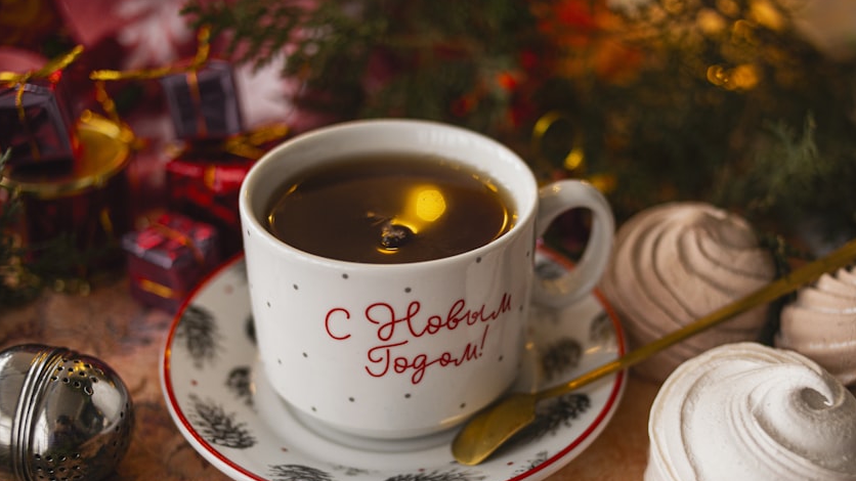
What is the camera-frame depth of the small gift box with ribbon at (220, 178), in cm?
38.7
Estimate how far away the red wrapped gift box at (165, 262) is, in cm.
37.5
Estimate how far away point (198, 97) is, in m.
0.383
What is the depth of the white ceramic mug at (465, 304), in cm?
30.3
